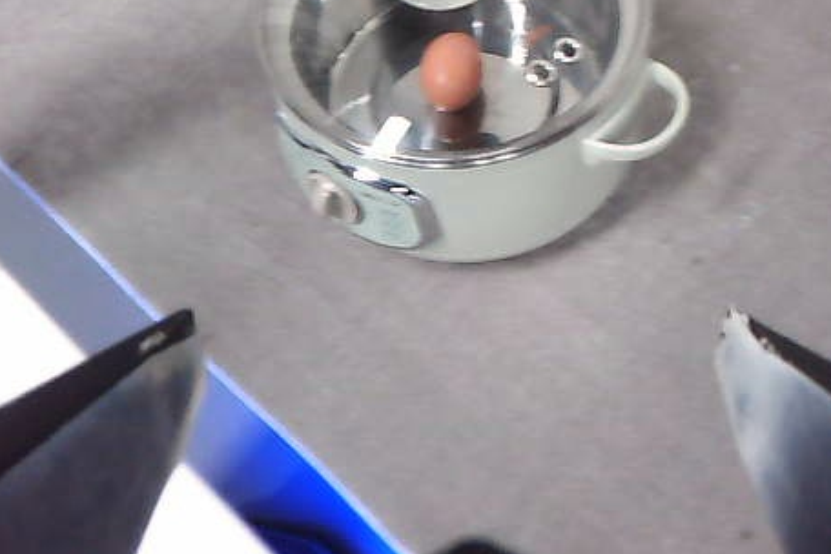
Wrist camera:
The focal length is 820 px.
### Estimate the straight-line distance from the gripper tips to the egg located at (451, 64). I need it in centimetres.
40.5 cm.

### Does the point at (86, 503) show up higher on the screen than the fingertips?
No.

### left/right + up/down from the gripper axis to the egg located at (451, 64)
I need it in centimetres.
Left 0.6 cm / down 5.4 cm.

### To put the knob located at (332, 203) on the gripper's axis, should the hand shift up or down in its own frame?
Down.

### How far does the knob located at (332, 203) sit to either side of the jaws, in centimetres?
Left 7.5 cm.

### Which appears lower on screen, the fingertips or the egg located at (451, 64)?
The fingertips.

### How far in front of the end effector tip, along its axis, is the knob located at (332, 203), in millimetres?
325 mm.

